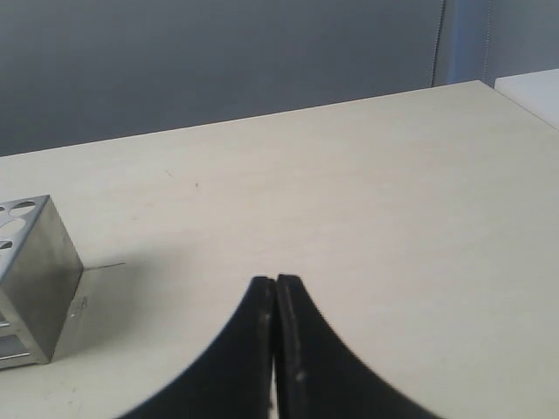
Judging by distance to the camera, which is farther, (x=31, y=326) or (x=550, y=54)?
(x=550, y=54)

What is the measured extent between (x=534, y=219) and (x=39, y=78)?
902mm

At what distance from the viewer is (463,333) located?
1.022 ft

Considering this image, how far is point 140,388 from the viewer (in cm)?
30.5

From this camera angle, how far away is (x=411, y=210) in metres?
0.433

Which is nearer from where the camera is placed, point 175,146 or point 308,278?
point 308,278

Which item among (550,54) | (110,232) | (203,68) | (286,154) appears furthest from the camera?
(203,68)

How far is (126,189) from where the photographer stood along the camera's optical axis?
1.738ft

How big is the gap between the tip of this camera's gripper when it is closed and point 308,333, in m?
0.035

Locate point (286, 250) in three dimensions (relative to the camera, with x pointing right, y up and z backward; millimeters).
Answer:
(8, -56, -404)

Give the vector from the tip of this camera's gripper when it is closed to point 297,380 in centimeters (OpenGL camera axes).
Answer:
(0.4, 0.1, 5.0)

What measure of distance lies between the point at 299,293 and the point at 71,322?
0.326 meters

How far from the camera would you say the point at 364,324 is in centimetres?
32.7

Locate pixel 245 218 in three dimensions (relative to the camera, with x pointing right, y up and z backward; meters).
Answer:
(-0.034, -0.029, -0.454)

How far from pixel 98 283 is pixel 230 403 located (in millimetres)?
377

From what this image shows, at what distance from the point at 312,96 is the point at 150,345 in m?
0.699

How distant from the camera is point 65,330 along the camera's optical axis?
357 millimetres

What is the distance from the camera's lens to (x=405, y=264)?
0.374m

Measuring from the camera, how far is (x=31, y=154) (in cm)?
64.3

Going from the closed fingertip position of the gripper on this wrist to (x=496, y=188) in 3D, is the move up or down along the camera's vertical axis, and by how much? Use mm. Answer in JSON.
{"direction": "up", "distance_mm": 35}

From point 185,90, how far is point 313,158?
467 millimetres

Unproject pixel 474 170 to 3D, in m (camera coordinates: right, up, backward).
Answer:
(0.217, 0.023, -0.480)

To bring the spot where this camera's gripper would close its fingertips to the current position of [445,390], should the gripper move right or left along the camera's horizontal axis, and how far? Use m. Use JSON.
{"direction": "right", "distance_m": 0.108}

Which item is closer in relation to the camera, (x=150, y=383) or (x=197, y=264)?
(x=150, y=383)

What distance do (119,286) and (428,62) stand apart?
30.38 inches

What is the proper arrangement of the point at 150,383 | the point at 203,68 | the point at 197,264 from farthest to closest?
1. the point at 203,68
2. the point at 197,264
3. the point at 150,383

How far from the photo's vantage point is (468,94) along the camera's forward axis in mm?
645
